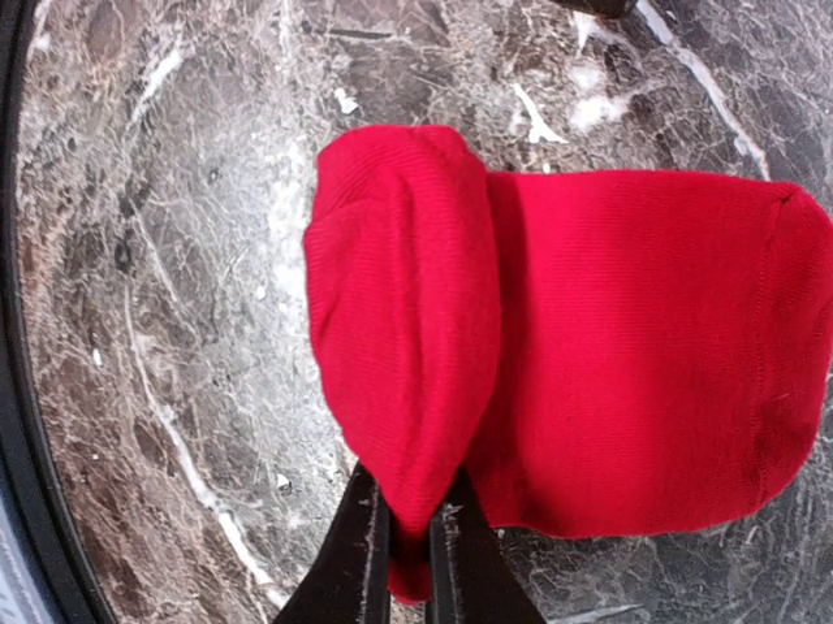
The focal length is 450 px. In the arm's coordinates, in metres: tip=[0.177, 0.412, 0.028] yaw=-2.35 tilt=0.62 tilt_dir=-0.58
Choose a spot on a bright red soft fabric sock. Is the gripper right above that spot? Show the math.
Bright red soft fabric sock: pixel (605, 338)
Where the gripper would land: (409, 471)
Error right in the image ≈ 0.038 m
Error up in the image ≈ 0.025 m
Image right, in the arm's axes = (cos(yaw), sin(yaw)) = (cos(-2.35), sin(-2.35)) = (-0.703, -0.711)
Image up, in the arm's axes = (-sin(yaw), cos(yaw)) = (0.711, -0.703)
Move = error right × image right + error up × image up = 0.038 × (-0.703, -0.711) + 0.025 × (0.711, -0.703) = (-0.009, -0.045) m
Target = tip + move = (0.177, 0.412) + (-0.009, -0.045) = (0.168, 0.367) m
Length of the move = √((-0.009)² + (-0.045)²) = 0.046 m
Lined up (within 0.02 m)? 0.046 ≥ 0.02, so no
